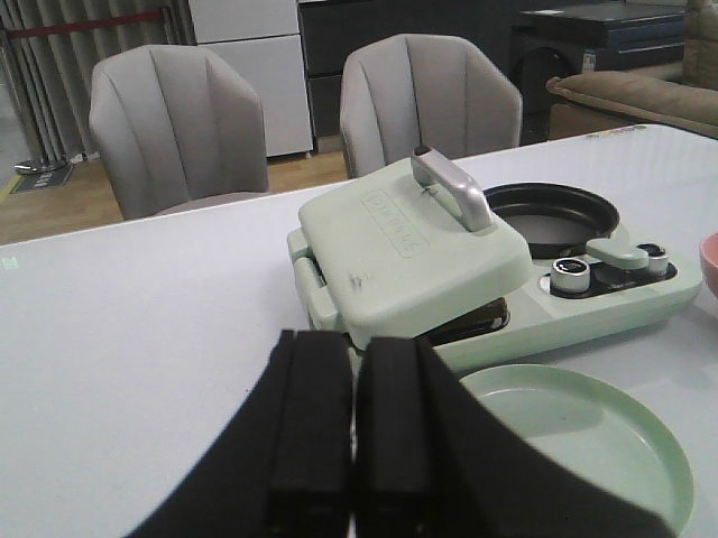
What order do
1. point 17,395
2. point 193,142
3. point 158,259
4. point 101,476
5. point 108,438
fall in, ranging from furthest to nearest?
point 193,142
point 158,259
point 17,395
point 108,438
point 101,476

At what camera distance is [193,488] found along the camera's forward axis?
0.222 ft

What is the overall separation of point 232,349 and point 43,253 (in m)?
0.417

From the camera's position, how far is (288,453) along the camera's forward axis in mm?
78

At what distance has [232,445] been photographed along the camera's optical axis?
76 millimetres

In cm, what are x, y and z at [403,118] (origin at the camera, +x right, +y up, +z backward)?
(11.5, 33.4, -146.1)

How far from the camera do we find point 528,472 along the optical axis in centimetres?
6.9

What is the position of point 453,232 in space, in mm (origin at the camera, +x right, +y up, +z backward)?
(83, 10, -484)

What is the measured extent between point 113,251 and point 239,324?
301mm

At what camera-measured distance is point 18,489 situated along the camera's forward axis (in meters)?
0.429

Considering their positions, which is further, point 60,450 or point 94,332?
point 94,332

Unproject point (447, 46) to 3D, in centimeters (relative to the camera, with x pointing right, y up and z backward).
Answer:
(22.8, 51.8, -144.7)

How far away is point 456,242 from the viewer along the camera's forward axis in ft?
1.545

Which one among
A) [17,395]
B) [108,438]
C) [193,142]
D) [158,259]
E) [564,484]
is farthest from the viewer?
[193,142]

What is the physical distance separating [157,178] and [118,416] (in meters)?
1.287

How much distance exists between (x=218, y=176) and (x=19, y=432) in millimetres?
1342

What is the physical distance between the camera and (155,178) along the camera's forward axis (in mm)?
1664

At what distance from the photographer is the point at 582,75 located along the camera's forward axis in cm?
186.1

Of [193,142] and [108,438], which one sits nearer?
[108,438]

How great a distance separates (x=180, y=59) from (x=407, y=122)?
733 mm

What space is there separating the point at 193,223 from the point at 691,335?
2.221ft

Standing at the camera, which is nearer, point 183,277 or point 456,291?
point 456,291

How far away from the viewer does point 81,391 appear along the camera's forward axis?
20.73 inches
